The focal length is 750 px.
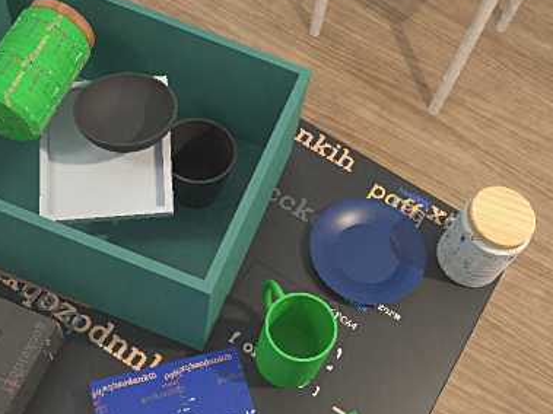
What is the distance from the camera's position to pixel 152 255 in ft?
2.972

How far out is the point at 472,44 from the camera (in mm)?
1706

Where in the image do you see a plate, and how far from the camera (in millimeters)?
(368, 251), 946 millimeters

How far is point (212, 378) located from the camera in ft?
2.690

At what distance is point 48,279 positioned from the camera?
2.755 feet

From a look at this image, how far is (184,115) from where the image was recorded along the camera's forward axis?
3.303 feet

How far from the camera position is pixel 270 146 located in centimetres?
80.3

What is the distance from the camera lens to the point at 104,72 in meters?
0.990
